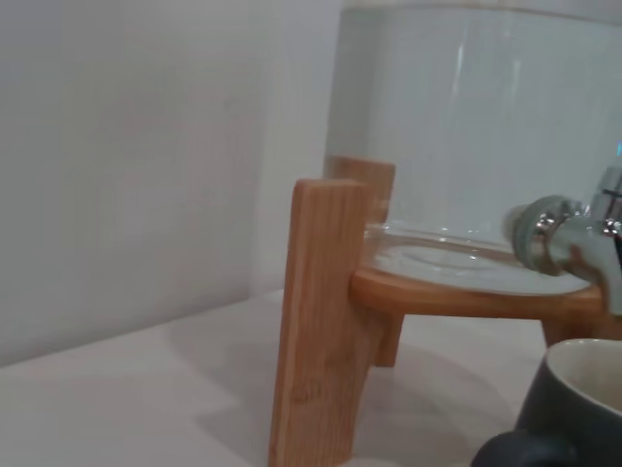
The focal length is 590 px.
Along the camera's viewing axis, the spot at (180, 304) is 47.5 cm out.
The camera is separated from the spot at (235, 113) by 46.3 cm.
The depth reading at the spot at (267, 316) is 48.4 cm.
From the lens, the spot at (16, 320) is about 38.0 cm away.
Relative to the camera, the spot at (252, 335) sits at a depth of 44.8 cm.
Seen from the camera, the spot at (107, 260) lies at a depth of 41.4 cm.
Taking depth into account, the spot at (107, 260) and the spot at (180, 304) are 8.1 cm apart.
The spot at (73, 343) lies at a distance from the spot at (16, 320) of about 4.6 cm.
